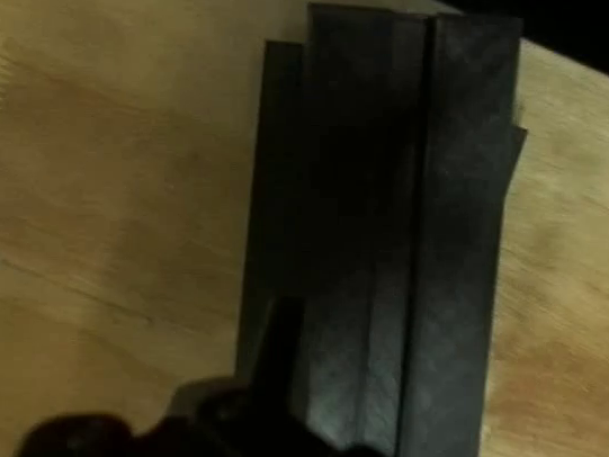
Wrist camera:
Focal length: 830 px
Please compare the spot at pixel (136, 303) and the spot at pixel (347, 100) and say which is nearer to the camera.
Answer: The spot at pixel (347, 100).
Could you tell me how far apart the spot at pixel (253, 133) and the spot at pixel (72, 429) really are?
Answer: 203 mm.
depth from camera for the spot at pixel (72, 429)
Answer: 109 mm.
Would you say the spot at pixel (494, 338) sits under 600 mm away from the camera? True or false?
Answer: True.
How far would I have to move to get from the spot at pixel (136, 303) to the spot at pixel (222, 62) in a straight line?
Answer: 95 mm.
